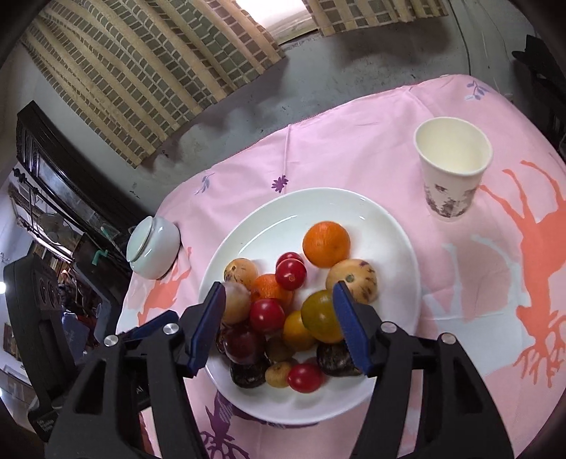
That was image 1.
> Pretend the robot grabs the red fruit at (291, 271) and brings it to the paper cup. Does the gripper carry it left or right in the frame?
right
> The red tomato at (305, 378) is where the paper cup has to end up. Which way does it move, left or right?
left
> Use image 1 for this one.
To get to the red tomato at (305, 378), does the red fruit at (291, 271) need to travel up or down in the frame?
down
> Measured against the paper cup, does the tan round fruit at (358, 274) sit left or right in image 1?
left
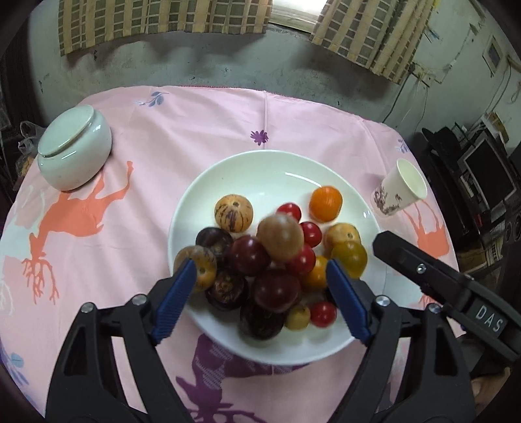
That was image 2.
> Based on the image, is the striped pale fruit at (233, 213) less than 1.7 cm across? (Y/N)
N
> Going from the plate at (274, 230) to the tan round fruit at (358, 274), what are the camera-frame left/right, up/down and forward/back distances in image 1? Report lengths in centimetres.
right by 7.3 cm; down by 3.7 cm; back by 11.3 cm
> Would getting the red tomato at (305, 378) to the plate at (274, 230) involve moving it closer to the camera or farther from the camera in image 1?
farther
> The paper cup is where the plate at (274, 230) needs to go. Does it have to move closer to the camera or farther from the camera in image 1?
closer
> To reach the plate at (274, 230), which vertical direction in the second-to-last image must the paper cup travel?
down
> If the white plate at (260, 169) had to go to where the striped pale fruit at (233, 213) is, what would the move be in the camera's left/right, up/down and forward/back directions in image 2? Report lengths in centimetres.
left by 2.7 cm; down by 5.7 cm; back by 6.5 cm
